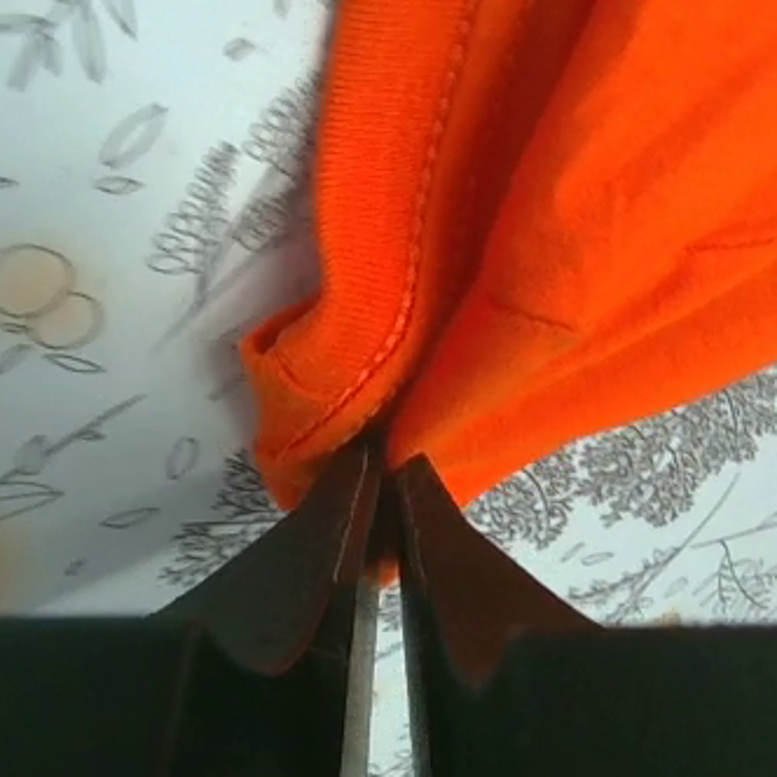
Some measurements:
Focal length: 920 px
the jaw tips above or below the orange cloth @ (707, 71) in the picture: Below.
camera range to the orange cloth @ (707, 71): 128 mm.
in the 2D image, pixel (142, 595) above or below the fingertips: Below.
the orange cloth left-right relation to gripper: Right.
